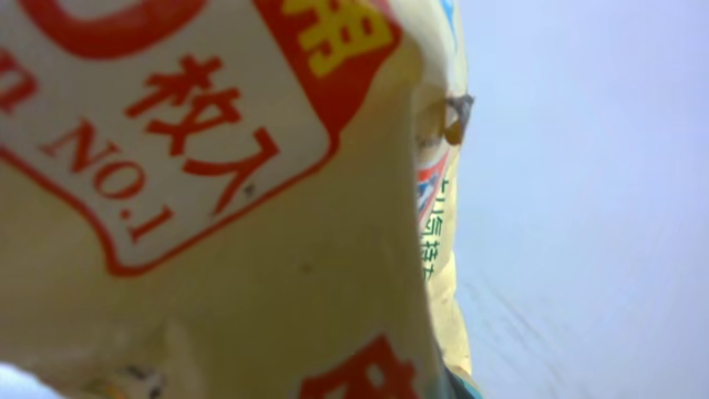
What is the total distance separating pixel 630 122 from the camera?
9.58 inches

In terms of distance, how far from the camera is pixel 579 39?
22.4 cm

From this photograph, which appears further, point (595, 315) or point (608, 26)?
point (595, 315)

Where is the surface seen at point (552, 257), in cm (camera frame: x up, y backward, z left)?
(-4.8, -28.7, -16.2)

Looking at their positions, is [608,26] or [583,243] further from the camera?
[583,243]

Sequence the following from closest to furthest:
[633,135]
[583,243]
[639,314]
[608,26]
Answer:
[608,26] < [633,135] < [583,243] < [639,314]

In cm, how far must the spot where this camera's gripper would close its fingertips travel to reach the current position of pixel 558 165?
22.7

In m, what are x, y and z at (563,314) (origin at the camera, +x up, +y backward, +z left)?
(-0.102, -0.311, -0.185)

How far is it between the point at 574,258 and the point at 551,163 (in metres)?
0.09

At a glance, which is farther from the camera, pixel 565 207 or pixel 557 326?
pixel 557 326

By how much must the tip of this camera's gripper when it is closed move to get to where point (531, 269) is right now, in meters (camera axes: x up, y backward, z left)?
(-0.024, -0.198, -0.147)

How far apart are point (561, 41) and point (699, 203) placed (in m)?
0.17

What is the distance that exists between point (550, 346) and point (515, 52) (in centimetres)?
26.2

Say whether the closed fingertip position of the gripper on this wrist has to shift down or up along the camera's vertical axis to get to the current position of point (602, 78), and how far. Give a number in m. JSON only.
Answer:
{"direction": "up", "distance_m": 0.113}

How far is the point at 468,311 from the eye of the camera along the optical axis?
31.3 cm

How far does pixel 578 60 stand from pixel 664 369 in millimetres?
311

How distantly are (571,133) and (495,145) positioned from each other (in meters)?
0.05

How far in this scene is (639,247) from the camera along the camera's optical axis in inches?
11.15

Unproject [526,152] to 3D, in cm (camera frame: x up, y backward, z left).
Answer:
(3.2, -25.2, -12.4)

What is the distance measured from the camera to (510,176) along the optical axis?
0.26 meters

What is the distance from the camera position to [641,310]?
30.8cm

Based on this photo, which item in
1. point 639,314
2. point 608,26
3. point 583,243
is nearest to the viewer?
point 608,26

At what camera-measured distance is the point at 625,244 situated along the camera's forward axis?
282 mm

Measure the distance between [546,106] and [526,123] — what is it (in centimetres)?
1.6

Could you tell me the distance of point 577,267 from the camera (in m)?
0.29

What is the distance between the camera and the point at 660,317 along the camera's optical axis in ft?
1.02
